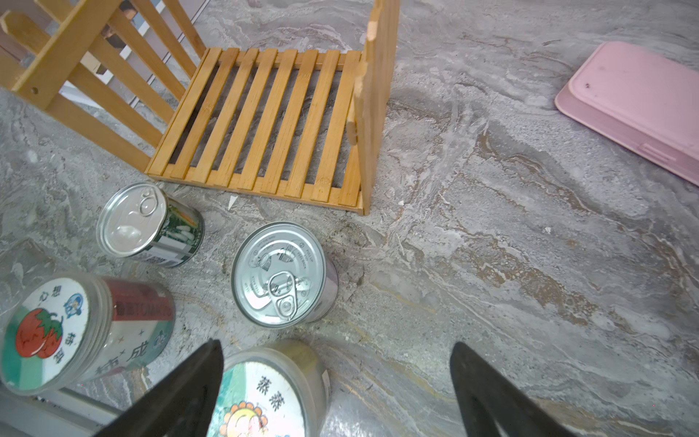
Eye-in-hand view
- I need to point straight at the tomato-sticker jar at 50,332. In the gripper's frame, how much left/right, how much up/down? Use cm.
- Shift 21.8 cm to the left and 6.9 cm down.
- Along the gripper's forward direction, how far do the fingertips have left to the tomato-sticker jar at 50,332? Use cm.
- About 6.4 cm.
